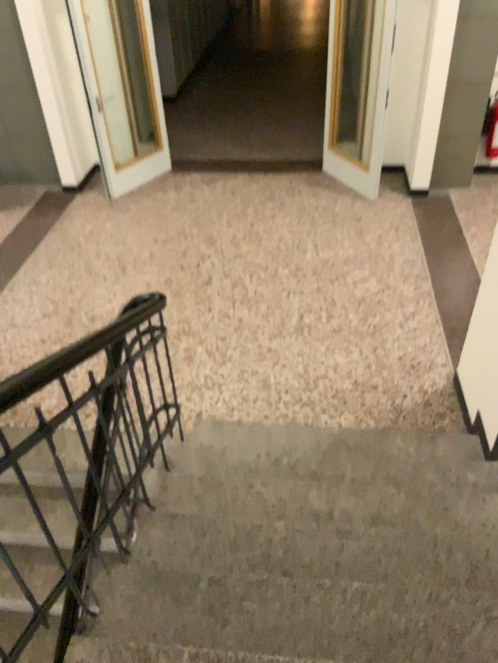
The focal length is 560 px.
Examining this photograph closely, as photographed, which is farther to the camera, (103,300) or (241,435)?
(103,300)

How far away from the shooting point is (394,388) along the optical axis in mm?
3584

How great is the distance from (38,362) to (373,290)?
10.3 ft

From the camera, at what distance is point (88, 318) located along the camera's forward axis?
431 cm

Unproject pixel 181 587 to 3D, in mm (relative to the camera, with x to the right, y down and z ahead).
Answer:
(-222, 884, 1873)

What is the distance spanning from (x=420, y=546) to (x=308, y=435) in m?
1.07

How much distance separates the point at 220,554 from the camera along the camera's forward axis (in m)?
2.06

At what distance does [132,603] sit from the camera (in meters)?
1.80

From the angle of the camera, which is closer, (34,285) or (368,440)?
(368,440)

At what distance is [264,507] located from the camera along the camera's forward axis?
94.2 inches

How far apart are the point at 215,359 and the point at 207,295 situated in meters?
0.78

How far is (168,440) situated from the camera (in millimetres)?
2982

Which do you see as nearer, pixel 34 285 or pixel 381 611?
pixel 381 611

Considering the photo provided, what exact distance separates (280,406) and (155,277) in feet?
5.95

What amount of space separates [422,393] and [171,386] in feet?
5.86

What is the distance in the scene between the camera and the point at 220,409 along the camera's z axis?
11.4 feet

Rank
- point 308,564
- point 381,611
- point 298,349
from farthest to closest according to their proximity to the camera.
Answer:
point 298,349
point 308,564
point 381,611

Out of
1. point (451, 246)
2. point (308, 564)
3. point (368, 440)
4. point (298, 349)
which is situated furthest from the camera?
point (451, 246)

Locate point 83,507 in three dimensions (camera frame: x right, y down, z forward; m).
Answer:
(-0.67, 0.74, 2.26)

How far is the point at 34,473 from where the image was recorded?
10.8 ft

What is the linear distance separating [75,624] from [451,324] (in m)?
3.24

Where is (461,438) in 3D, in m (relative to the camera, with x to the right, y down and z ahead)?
(1.16, 0.62, 3.04)

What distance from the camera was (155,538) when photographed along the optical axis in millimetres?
2172
